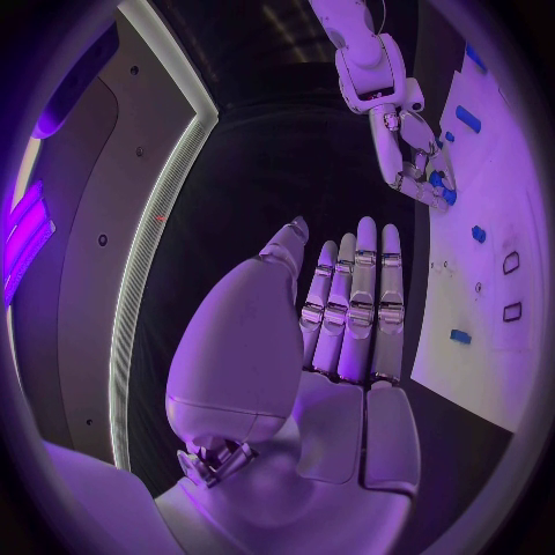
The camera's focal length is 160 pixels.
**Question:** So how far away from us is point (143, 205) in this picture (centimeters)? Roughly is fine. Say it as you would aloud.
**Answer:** ninety-four centimetres

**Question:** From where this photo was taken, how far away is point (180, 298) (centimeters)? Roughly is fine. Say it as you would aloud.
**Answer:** eighty-two centimetres

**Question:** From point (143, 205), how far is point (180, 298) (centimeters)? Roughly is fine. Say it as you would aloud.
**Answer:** seventy-seven centimetres

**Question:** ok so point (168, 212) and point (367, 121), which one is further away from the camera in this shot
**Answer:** point (168, 212)

